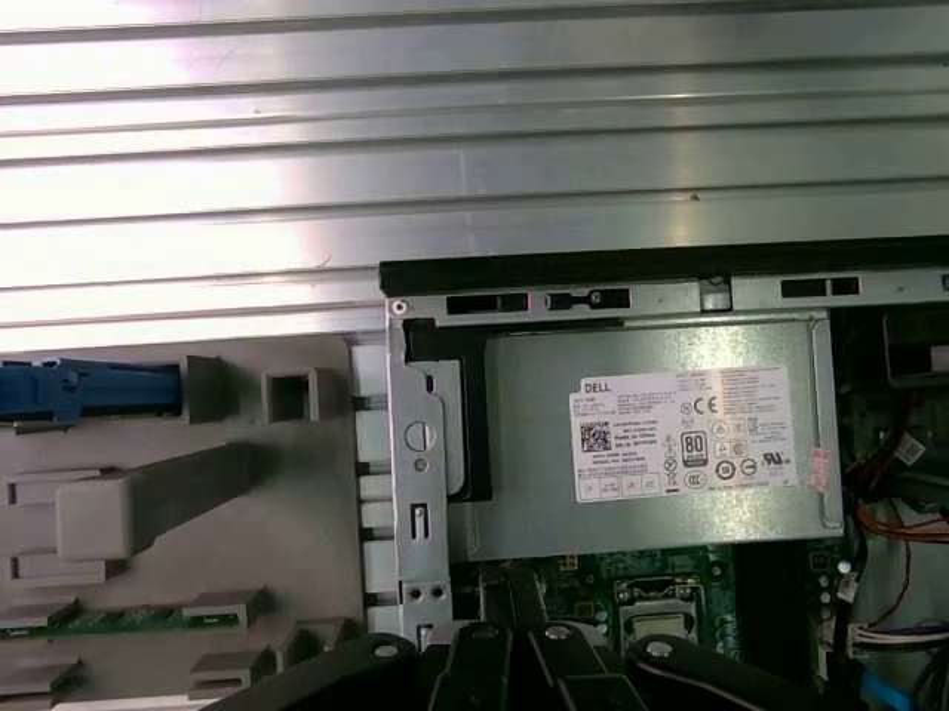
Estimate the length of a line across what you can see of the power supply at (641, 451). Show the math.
True size ≈ 7.7 cm
Endpoints: (632, 324), (648, 549)
Size in pixels = √((648 − 632)² + (549 − 324)²) = 226 px
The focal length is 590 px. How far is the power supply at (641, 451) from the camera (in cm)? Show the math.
Distance from the camera = focal length × true size ÷ size in pixels = 590 × 7.7 ÷ 226 = 20.1 cm
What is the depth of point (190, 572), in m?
0.346
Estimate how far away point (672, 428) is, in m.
0.201
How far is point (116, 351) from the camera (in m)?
0.352
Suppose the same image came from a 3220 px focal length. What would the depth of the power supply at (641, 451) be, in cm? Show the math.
Distance from the camera = focal length × true size ÷ size in pixels = 3220 × 7.7 ÷ 226 = 109.7 cm
